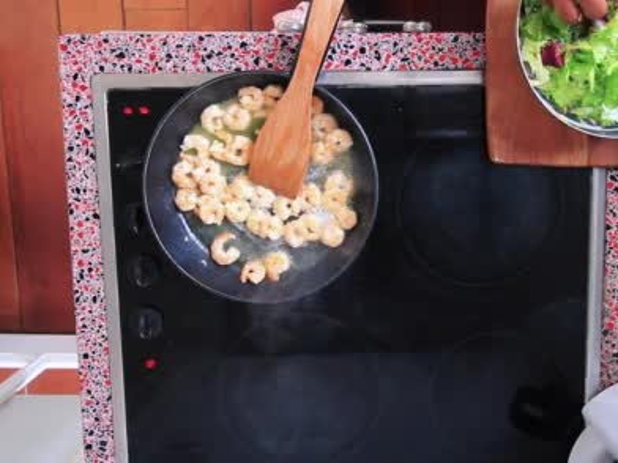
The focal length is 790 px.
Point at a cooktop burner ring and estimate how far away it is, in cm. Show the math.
Location: (473, 214)
Opposite edges: (401, 185), (546, 244)
Span in pixels = √((546 − 401)² + (244 − 185)²) = 157 px
Physical span ≈ 16.7 cm
Depth = focal length × physical span / span in pixels = 790 × 16.7 / 157 = 84.0 cm
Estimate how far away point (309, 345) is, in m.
0.842
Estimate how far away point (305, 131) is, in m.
0.775
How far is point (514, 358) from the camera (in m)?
0.851
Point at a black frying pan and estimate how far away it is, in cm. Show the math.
Location: (196, 248)
Opposite edges: (148, 156), (360, 248)
Span in pixels = √((360 − 148)² + (248 − 156)²) = 231 px
Physical span ≈ 23.6 cm
Depth = focal length × physical span / span in pixels = 790 × 23.6 / 231 = 80.7 cm
